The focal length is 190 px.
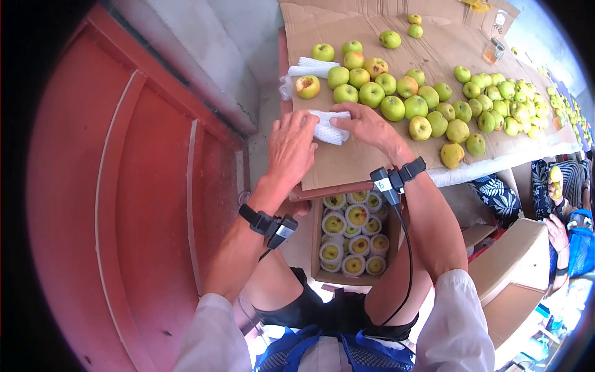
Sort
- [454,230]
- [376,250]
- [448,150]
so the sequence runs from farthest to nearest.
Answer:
[376,250] > [448,150] > [454,230]

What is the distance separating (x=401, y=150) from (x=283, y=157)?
0.201m

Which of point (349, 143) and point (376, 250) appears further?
point (376, 250)

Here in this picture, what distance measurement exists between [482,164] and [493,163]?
5.0cm

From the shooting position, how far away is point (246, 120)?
0.815 m

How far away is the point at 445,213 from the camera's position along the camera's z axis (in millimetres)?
256

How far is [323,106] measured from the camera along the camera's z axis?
1.510 feet

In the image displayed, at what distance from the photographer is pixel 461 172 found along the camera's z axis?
0.377 meters

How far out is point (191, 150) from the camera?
0.518 metres

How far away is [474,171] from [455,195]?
0.435 meters

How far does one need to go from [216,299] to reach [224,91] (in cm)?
72.0

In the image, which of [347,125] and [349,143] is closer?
[347,125]

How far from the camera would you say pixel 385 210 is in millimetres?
715

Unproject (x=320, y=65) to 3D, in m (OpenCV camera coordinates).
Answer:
(0.013, -0.369, 0.466)

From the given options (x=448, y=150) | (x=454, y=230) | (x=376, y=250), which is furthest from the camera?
(x=376, y=250)

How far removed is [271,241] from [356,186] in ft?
0.738

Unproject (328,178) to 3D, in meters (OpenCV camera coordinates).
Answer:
(0.028, -0.032, 0.423)

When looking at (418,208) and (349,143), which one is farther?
(349,143)

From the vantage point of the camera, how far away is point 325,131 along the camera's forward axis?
0.375 meters

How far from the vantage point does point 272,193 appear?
30.4 cm

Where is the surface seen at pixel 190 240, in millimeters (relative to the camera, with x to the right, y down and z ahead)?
(-369, 141, 462)

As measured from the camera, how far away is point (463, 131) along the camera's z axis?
33.8cm

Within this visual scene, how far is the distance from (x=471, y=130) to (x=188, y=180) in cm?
87.4
